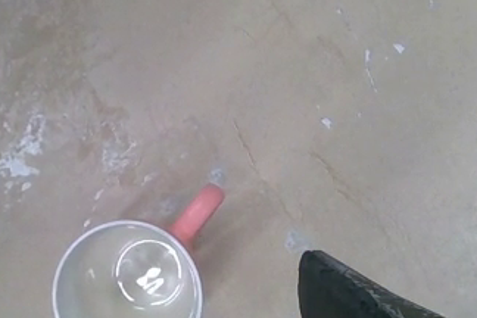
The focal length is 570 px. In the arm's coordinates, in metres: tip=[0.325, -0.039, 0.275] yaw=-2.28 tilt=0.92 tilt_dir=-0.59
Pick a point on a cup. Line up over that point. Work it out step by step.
Cup: pixel (127, 281)
Spot straight below the gripper: (187, 238)
Error right in the picture ≈ -0.050 m
Error up in the picture ≈ -0.035 m
Picture right, in the arm's axes = (cos(yaw), sin(yaw)) = (cos(-2.28), sin(-2.28)) = (-0.651, -0.759)
Picture up, in the arm's axes = (-sin(yaw), cos(yaw)) = (0.759, -0.651)
Move = error right × picture right + error up × picture up = -0.050 × (-0.651, -0.759) + (-0.035) × (0.759, -0.651) = (0.006, 0.061) m
New position = tip + move = (0.325, -0.039) + (0.006, 0.061) = (0.331, 0.022) m
Distance to move = √(0.006² + 0.061²) = 0.061 m
Lined up already (within 0.02 m)? 0.061 ≥ 0.02, so no
